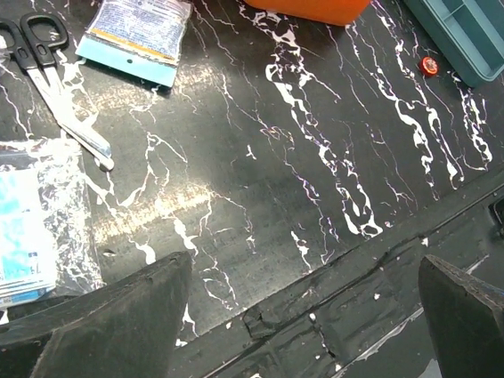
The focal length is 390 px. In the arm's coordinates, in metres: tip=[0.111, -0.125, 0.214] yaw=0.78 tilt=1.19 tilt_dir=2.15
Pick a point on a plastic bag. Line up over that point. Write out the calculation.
Plastic bag: at (12, 182)
Spot straight below the gripper: (198, 294)
Offset right in the picture ≈ -0.143 m
Offset up in the picture ≈ 0.077 m
Picture right, in the arm's axes = (cos(yaw), sin(yaw)) = (cos(0.78), sin(0.78)) = (0.711, 0.703)
Picture up, in the arm's axes = (-sin(yaw), cos(yaw)) = (-0.703, 0.711)
Move = offset right × picture right + offset up × picture up = -0.143 × (0.711, 0.703) + 0.077 × (-0.703, 0.711) = (-0.156, -0.046) m
Target = tip + move = (0.111, -0.125) + (-0.156, -0.046) = (-0.045, -0.171) m
Distance to move = √((-0.156)² + (-0.046)²) = 0.163 m
Lined up to begin with (within 0.02 m)? 0.163 ≥ 0.02, so no
